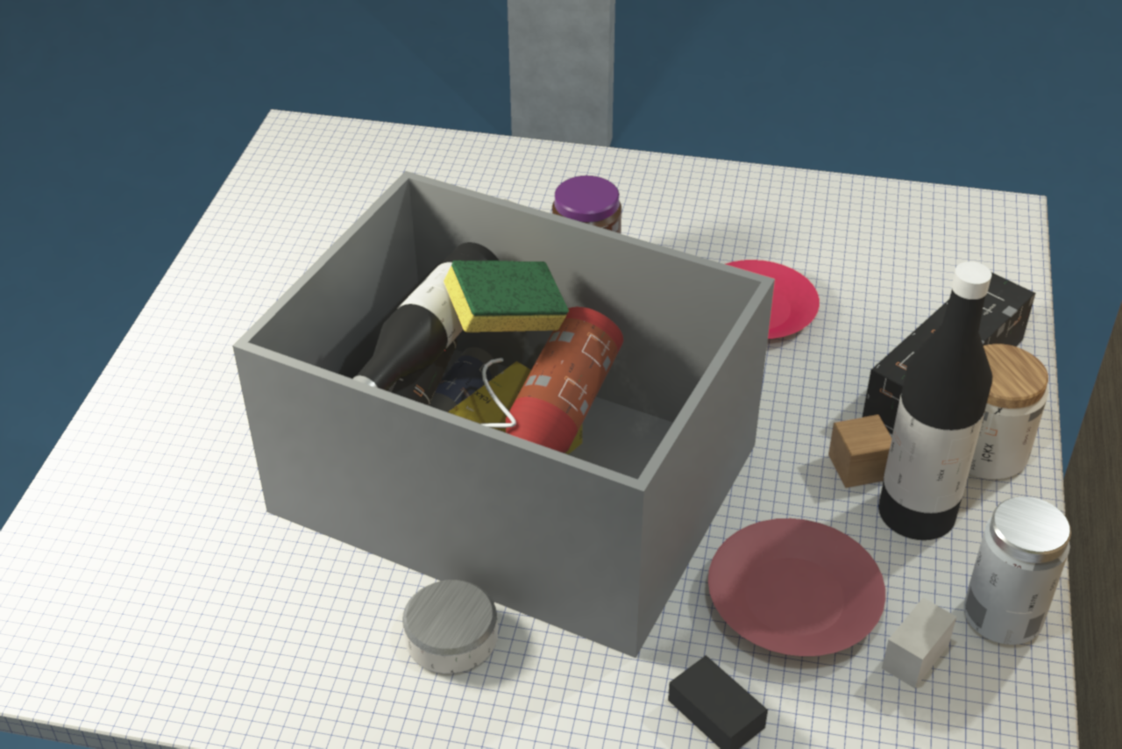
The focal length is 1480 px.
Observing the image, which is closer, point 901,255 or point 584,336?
point 584,336

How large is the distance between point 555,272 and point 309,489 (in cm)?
32.7

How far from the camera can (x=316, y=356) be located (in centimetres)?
143.9

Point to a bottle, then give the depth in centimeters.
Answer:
(565, 380), 140.4 centimeters

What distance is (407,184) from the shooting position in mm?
1504

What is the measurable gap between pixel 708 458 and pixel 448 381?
1.041ft

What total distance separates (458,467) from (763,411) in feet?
1.380

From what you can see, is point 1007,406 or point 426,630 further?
point 1007,406

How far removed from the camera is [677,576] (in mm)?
1385

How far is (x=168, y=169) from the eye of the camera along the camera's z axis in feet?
11.185

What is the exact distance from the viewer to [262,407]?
4.441 feet

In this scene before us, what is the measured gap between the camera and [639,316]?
4.843 ft

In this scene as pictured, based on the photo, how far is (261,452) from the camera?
1401 millimetres

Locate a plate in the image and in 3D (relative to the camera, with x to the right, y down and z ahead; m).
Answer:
(797,587), at (0.221, 0.199, 1.386)

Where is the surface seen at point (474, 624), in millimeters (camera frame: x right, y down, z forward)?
(-77, 222, 1317)

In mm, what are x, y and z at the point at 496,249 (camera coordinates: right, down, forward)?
(-66, -127, 1509)

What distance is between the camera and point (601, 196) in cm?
162.6

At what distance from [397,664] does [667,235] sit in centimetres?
68.8

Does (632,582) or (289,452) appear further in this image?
(289,452)
